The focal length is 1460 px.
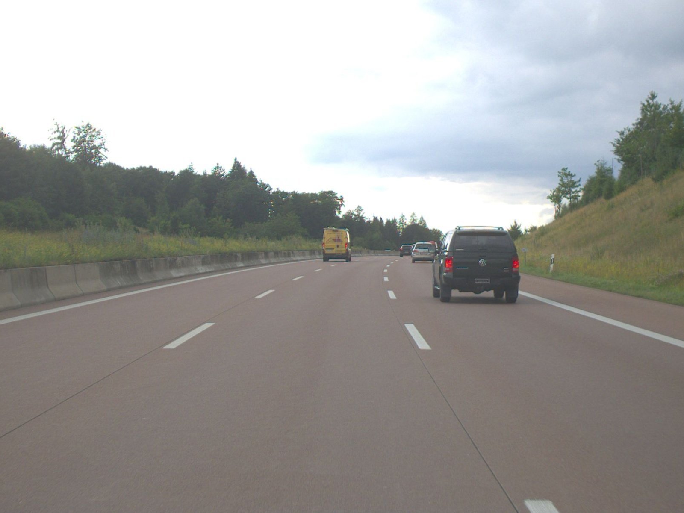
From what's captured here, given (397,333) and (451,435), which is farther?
(397,333)

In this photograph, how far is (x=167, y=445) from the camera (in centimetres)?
1057

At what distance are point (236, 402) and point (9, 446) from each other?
10.5 feet

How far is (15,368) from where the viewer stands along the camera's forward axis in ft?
54.5

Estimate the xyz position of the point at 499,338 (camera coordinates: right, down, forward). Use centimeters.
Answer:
(237, 123, 2198)

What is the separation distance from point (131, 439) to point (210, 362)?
668 centimetres

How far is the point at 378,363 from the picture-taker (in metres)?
17.8

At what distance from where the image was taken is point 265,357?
60.6ft

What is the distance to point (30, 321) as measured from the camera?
25169 millimetres

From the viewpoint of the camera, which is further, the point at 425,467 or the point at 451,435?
the point at 451,435

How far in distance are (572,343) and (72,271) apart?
1839cm

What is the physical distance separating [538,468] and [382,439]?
1.69 meters

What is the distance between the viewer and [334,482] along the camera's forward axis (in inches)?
354

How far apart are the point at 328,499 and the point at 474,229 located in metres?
25.9

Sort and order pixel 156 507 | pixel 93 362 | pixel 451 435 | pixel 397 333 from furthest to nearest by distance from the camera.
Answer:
1. pixel 397 333
2. pixel 93 362
3. pixel 451 435
4. pixel 156 507

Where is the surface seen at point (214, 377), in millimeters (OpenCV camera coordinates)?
(-1353, 1279, 15602)

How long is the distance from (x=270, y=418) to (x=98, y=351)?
23.5 ft

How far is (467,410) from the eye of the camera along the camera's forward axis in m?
12.9

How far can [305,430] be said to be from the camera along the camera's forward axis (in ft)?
37.6

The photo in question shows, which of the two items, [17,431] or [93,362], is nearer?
[17,431]

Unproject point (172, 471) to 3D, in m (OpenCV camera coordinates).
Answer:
(-1.10, 1.39, 9.52)

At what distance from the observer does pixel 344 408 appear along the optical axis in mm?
13053

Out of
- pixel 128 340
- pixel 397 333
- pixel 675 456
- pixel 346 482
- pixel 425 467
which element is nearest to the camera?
pixel 346 482
